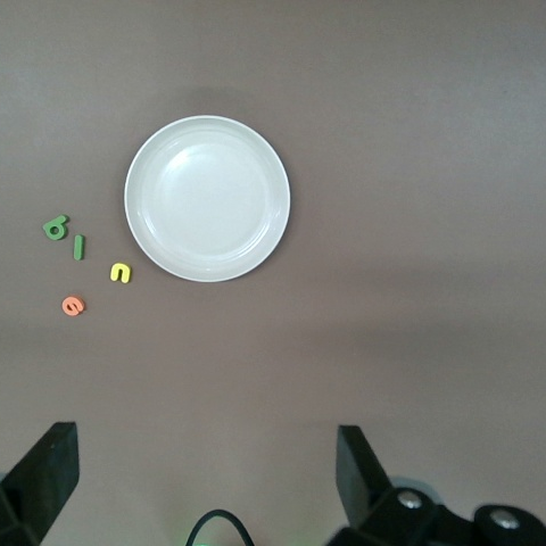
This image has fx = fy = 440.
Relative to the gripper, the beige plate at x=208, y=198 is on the left.
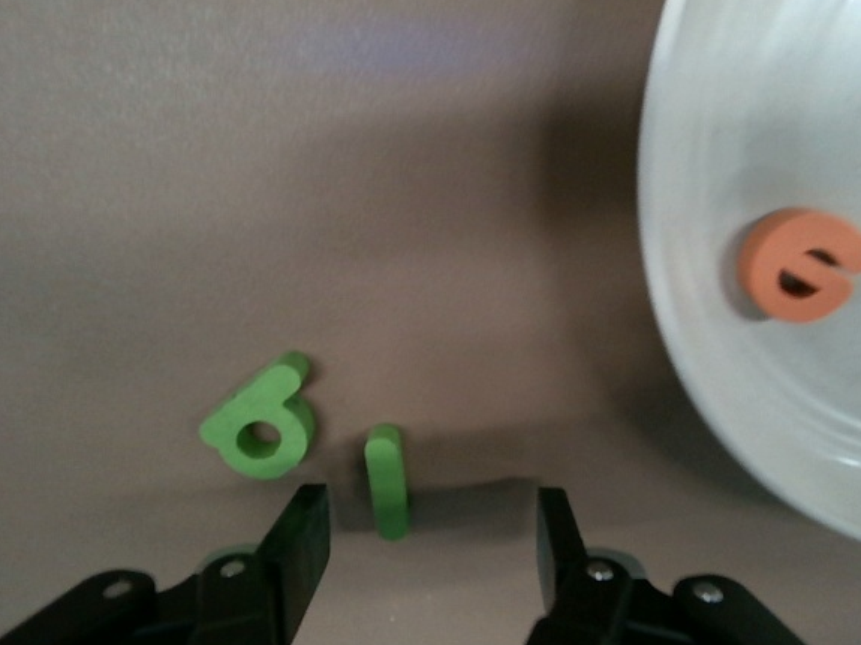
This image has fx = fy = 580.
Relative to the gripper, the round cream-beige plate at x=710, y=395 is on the right.
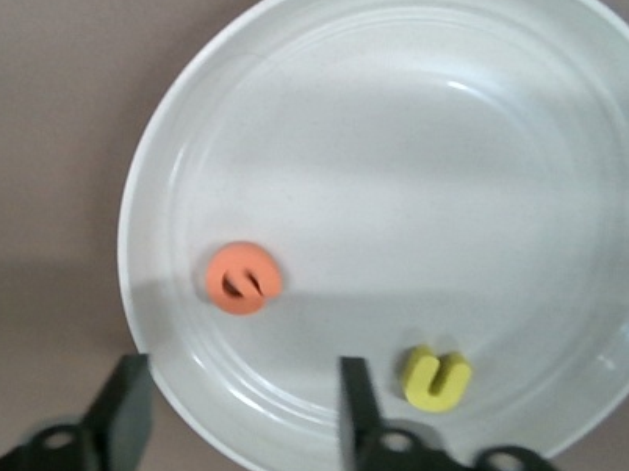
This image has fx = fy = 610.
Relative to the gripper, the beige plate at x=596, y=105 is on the right.
